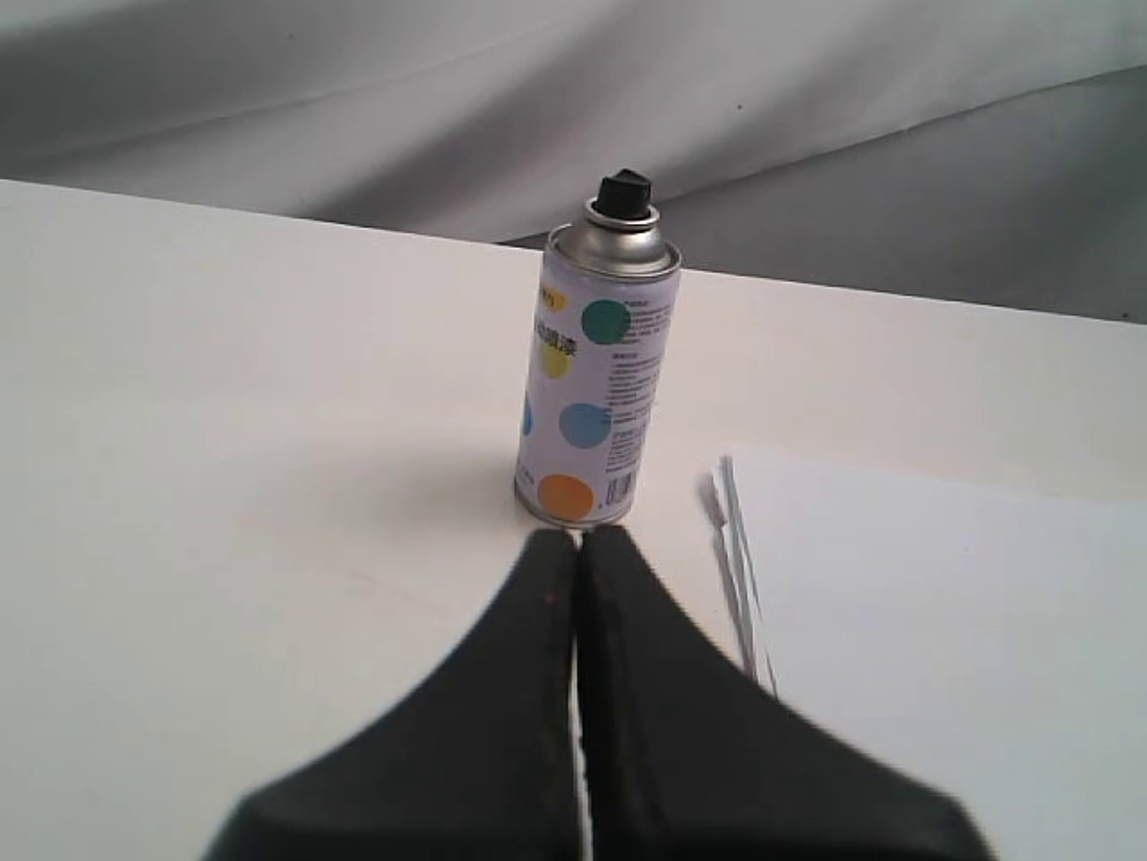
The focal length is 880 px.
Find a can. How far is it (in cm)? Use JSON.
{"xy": [595, 384], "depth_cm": 37.5}
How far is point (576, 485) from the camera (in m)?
0.401
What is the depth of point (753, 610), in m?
0.379
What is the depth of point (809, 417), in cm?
52.6
